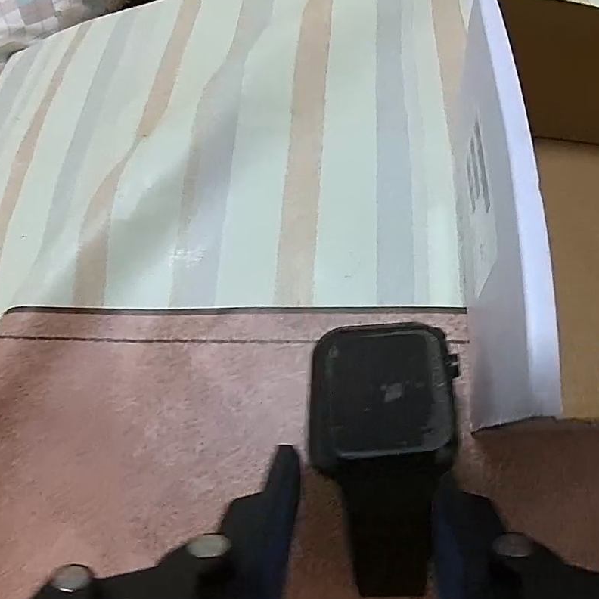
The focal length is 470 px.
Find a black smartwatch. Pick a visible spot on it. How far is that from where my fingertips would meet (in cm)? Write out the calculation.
Where the fingertips would meet: pixel (356, 457), depth ≈ 13.1 cm
Black smartwatch: pixel (381, 401), depth ≈ 10.1 cm
Ahead = object depth - fingertip depth = 10.1 - 13.1 = -3.0 cm
Right of the fingertips ≈ 0.6 cm
Down from the fingertips ≈ -2.0 cm
Distance = √(ahead² + right² + down²) = √((-3.0)² + 0.6² + (-2.0)²) = 3.7 cm
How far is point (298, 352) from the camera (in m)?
0.152
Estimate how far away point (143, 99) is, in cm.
18.8
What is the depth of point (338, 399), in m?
0.103
